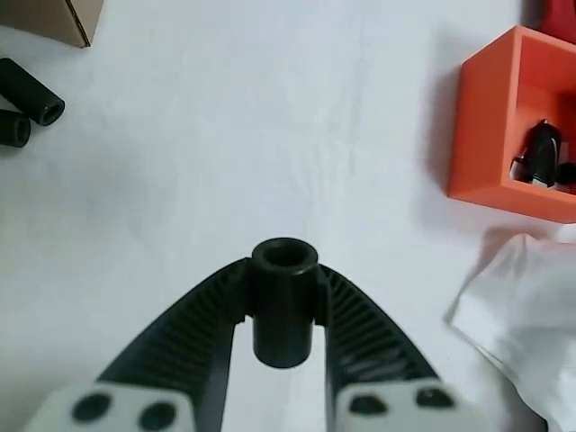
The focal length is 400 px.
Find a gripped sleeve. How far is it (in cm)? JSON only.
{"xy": [284, 310], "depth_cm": 12.1}
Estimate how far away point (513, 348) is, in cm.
26.9
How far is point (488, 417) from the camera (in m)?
0.263
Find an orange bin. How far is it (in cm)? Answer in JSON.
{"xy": [504, 117], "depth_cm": 23.6}
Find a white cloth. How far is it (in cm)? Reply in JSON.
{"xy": [522, 297], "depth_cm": 26.1}
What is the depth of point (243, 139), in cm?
24.5
